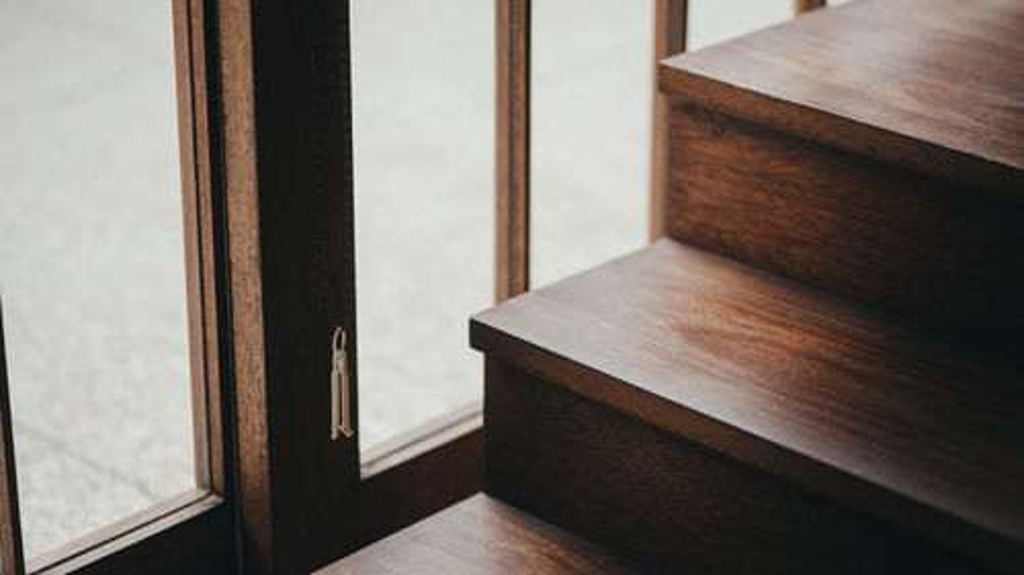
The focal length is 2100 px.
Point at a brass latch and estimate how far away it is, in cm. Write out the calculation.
Pixel: (340, 389)
Opposite edges: (338, 328), (340, 436)
Apparent span = √((340 - 338)² + (436 - 328)²) = 108 px
Actual span ≈ 9.5 cm
Distance from the camera = focal length × actual span / apparent span = 2100 × 9.5 / 108 = 184.7 cm
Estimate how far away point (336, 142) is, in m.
1.76
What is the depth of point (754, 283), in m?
1.80
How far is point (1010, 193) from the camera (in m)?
1.63
